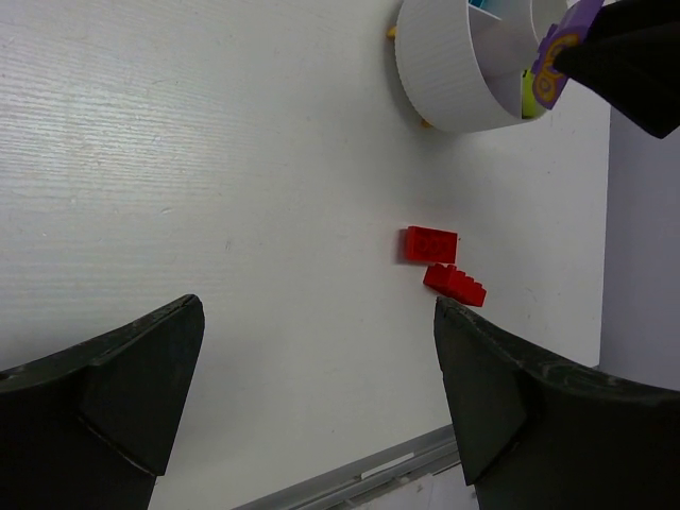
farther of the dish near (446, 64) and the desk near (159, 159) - the dish
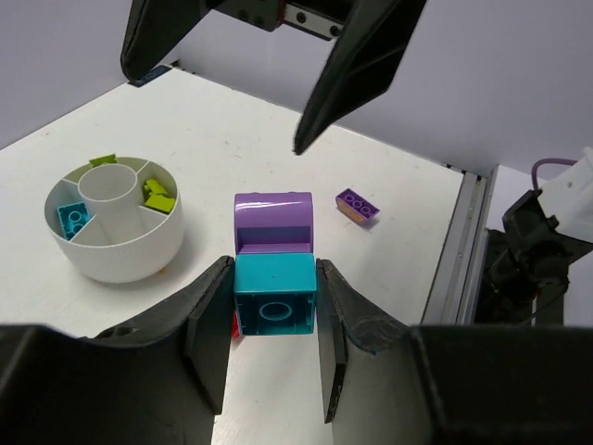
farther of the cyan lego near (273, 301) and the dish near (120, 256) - the dish
